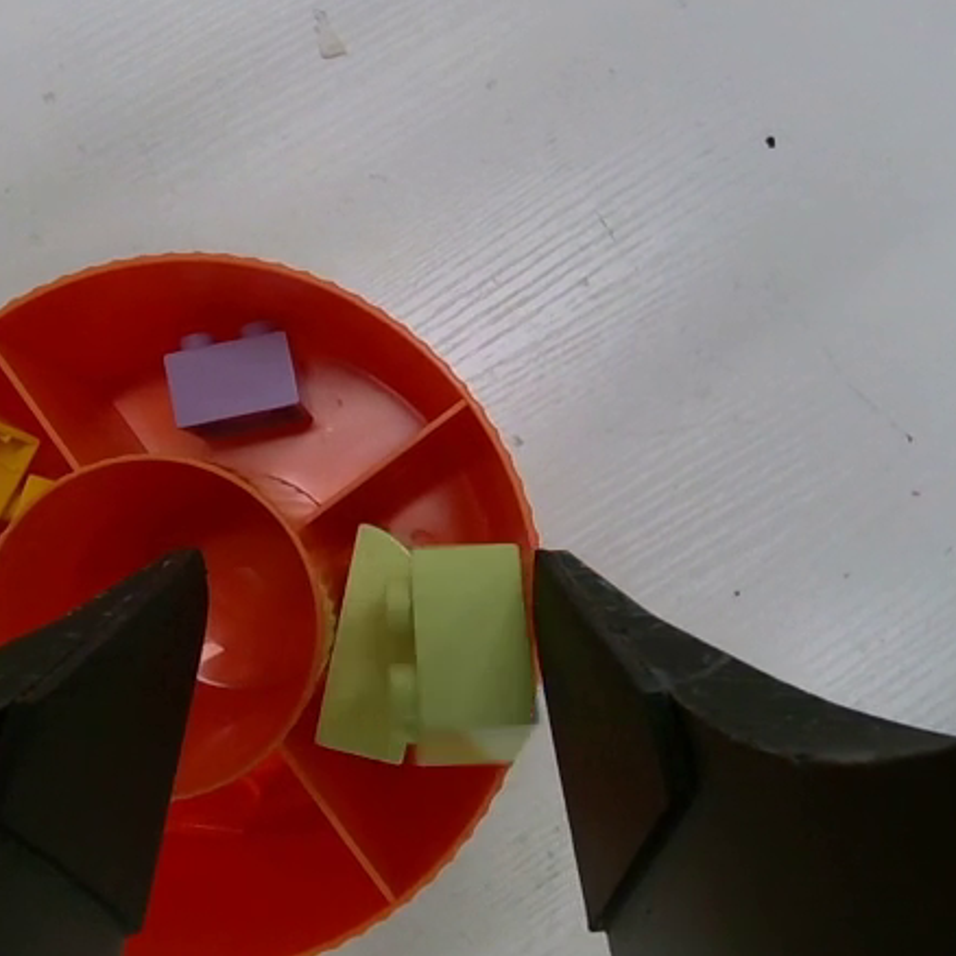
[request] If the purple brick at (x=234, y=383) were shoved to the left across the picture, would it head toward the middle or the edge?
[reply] the edge
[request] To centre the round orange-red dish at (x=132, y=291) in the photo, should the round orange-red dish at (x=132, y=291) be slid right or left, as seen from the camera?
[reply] right
